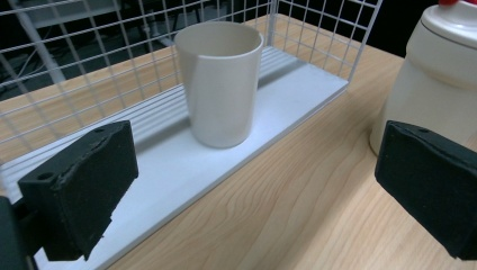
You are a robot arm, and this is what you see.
<question>Compute the depth of the white container at (431, 102) in camera coordinates.</question>
<answer>Approximately 200 mm</answer>
<question>How big is the white cup at (217, 45) along its longest side?</question>
<answer>Approximately 118 mm</answer>
<question>How wide is the white cup at (217, 45), for grasping purposes?</question>
<answer>Approximately 62 mm</answer>
